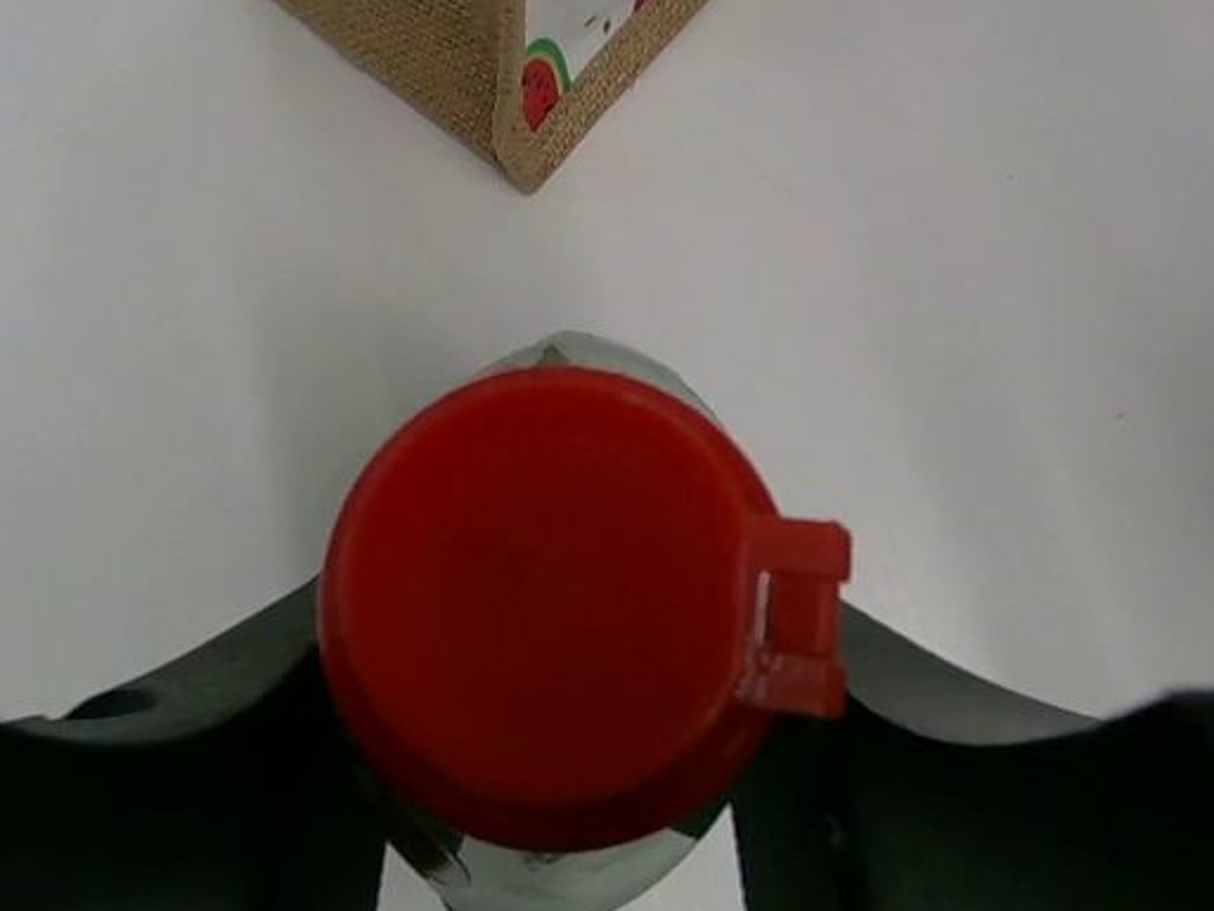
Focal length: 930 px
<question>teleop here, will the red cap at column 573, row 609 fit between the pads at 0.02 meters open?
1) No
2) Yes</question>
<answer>1</answer>
